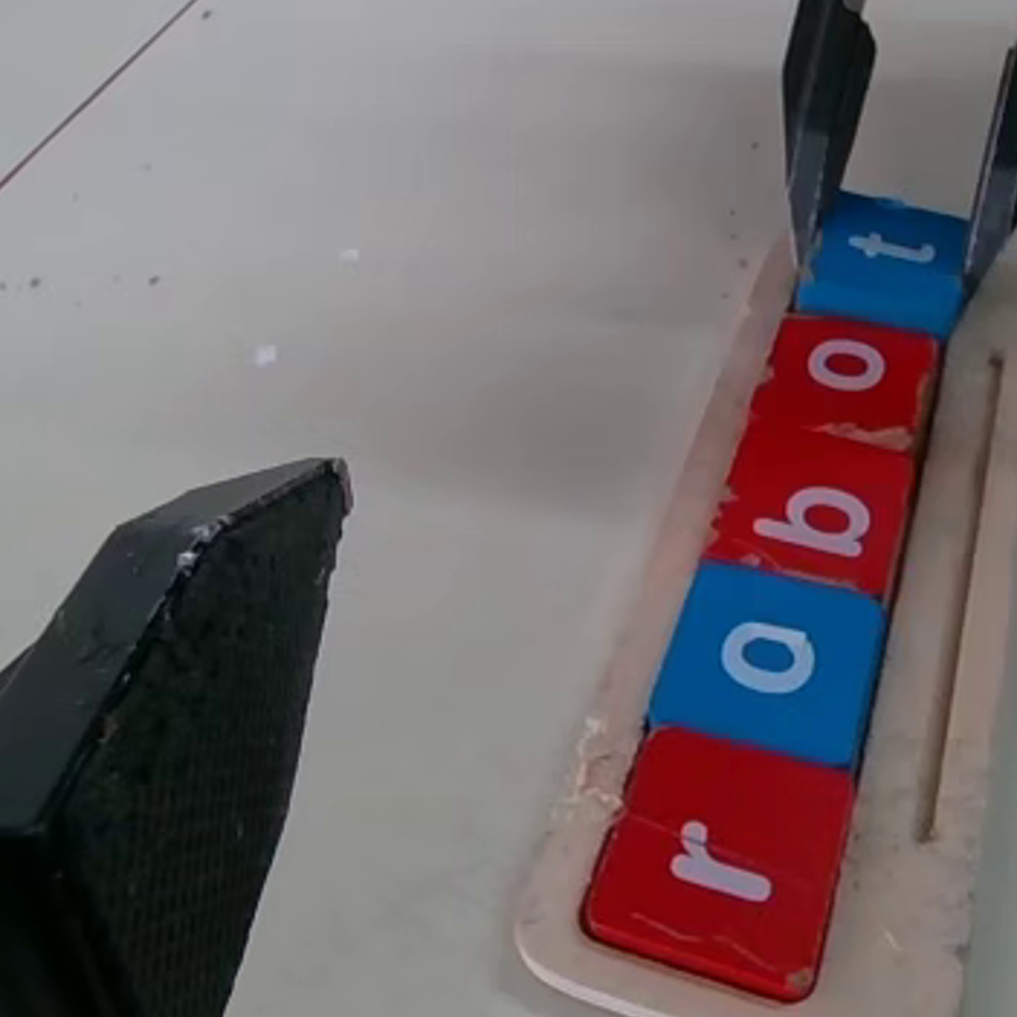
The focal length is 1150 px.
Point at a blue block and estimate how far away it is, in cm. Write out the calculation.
Position in the image: (775, 659)
Opposite edges: (673, 640), (874, 686)
Span in the image = √((874 - 673)² + (686 - 640)²) = 206 px
Physical span ≈ 3.2 cm
Distance = focal length × physical span / span in the image = 1150 × 3.2 / 206 = 17.9 cm
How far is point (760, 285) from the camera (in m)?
0.25
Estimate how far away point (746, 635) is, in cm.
18.1
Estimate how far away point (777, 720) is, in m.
0.17
